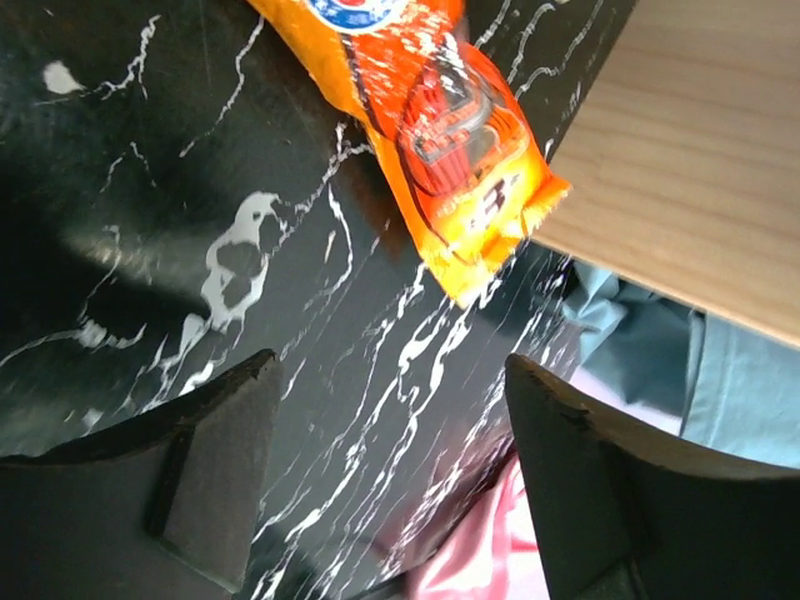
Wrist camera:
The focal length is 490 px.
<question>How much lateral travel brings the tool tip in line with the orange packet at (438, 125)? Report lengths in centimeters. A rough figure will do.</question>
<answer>right by 1</answer>
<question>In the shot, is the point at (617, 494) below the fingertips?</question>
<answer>yes</answer>
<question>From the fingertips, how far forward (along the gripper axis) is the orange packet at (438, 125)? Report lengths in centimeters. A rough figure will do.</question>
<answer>4</answer>
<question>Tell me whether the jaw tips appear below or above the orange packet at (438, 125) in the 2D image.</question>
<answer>below</answer>
